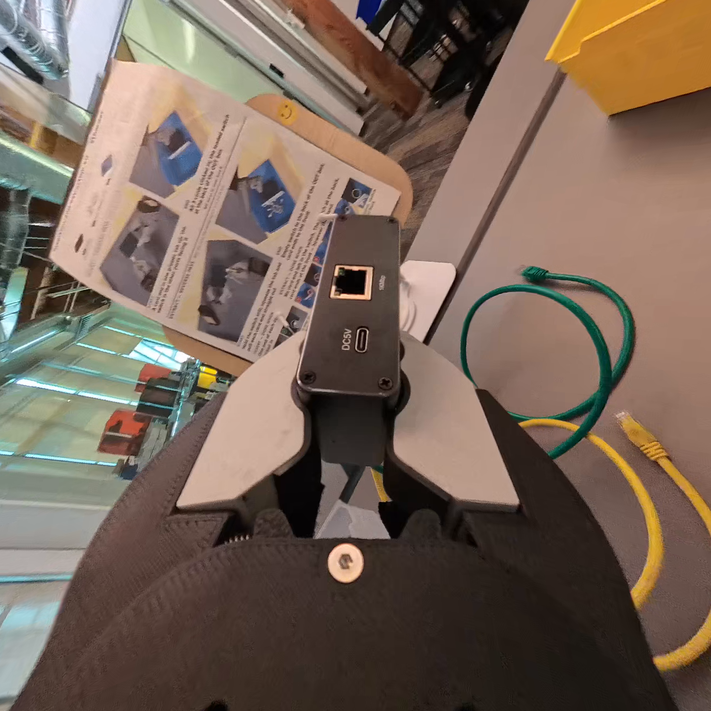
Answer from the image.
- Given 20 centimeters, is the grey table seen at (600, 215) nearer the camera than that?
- no
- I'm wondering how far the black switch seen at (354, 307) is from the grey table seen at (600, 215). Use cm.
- approximately 35.4 centimeters
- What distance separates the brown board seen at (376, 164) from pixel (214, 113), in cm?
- approximately 19.9 centimeters
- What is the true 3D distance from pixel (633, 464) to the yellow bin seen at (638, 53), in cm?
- approximately 34.6 centimeters
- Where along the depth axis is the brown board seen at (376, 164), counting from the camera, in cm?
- approximately 37.5 centimeters
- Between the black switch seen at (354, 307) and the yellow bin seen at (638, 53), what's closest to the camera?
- the black switch
